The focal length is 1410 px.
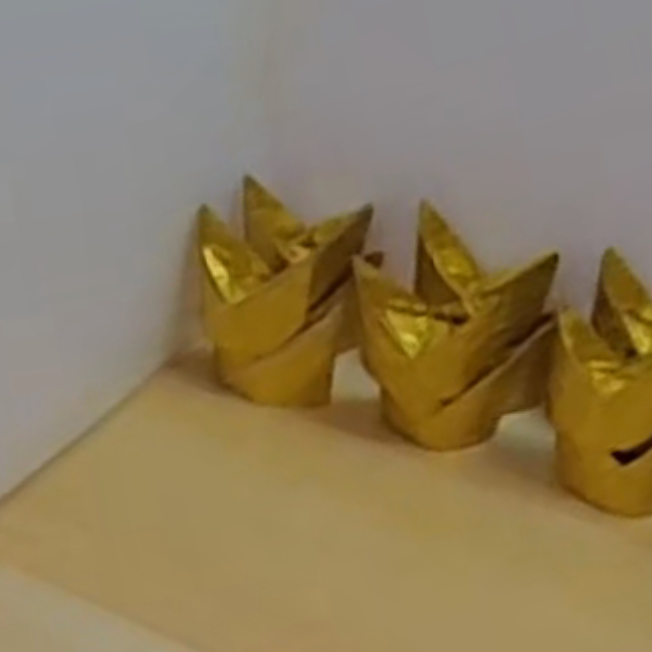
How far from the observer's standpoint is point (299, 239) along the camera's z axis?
1.947ft

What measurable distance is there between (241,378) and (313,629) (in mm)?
143

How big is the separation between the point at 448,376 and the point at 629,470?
0.240 feet

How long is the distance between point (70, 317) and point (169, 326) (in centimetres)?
4.1

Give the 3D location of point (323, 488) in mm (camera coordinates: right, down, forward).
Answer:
(-1, 59, 512)

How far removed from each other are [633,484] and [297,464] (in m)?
0.122

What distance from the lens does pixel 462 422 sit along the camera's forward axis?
536 mm

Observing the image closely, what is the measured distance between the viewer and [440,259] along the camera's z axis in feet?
1.839

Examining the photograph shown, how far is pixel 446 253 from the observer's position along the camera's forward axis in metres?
0.564

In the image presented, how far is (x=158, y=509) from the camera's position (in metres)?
0.493

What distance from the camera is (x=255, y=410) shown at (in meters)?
0.557

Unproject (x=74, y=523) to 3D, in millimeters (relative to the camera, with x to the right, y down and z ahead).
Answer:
(-88, 69, 487)

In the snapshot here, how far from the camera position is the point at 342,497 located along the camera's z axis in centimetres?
50.6

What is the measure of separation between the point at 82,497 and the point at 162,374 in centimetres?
9.1

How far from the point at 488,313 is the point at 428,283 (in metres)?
0.042

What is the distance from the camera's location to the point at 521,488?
51.9 cm

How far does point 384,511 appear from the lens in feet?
1.637

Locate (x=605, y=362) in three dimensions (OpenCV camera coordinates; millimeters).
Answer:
(102, 14, 523)
